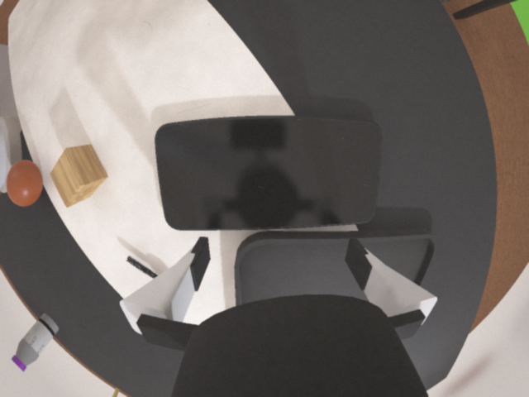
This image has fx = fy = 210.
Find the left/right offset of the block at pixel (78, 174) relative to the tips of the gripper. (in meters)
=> Just about 0.126 meters to the left.
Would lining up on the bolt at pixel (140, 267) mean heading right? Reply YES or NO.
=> NO
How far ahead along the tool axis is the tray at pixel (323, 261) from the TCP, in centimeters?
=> 1.8 centimeters from the fingertips.
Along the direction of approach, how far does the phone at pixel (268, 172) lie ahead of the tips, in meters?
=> 0.012 meters more.
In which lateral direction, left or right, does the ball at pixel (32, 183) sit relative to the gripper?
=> Left, no doubt.
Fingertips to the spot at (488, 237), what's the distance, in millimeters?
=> approx 294 millimeters
